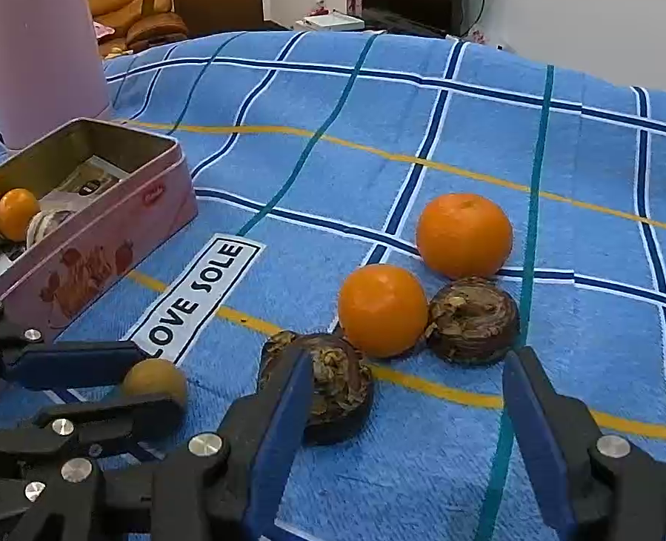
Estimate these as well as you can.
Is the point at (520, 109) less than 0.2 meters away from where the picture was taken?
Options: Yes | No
No
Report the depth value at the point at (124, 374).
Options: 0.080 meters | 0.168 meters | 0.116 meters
0.168 meters
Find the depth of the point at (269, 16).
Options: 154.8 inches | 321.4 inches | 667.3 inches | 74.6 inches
154.8 inches
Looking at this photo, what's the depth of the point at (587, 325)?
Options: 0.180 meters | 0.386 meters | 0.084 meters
0.180 meters
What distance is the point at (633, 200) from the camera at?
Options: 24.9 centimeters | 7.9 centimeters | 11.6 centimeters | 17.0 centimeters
24.9 centimeters
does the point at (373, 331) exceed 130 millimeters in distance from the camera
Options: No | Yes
Yes
